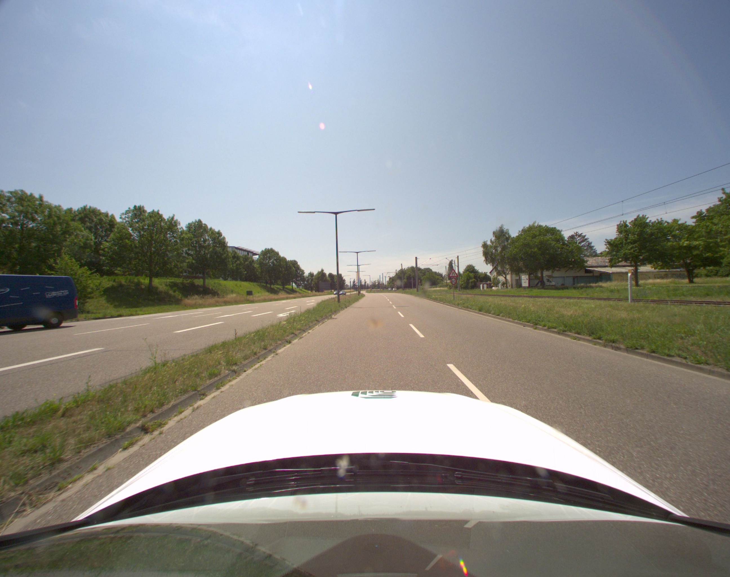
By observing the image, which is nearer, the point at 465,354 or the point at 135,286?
the point at 465,354

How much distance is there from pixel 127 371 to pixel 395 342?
5765 millimetres

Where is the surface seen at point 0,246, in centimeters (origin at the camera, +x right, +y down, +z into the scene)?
(-3174, -339, 2343)

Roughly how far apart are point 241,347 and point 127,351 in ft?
10.9

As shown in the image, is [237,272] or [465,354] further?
[237,272]

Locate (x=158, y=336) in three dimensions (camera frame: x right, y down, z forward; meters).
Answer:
(-7.32, 1.68, 9.45)

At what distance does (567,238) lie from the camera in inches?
1734

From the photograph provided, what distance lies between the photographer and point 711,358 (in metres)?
4.63

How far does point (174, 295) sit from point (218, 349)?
36360 mm

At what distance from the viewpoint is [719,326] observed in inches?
253

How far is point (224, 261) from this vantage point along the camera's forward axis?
42.0 metres

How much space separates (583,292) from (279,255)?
62554mm

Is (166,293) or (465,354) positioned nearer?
(465,354)

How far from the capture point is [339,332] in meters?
9.60

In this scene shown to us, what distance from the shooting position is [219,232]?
4324 centimetres

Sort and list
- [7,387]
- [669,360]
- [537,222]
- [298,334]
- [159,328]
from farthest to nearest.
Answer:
[537,222]
[159,328]
[298,334]
[669,360]
[7,387]

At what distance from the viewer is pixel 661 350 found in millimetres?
5341

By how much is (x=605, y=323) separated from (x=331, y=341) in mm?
7457

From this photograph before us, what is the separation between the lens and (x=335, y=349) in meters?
6.84

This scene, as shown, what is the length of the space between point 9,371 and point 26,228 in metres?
34.9

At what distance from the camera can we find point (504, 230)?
2057 inches

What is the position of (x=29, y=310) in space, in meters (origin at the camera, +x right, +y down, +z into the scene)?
(-14.89, 1.03, 11.94)

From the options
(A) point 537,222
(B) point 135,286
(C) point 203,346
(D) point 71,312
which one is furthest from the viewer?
(A) point 537,222
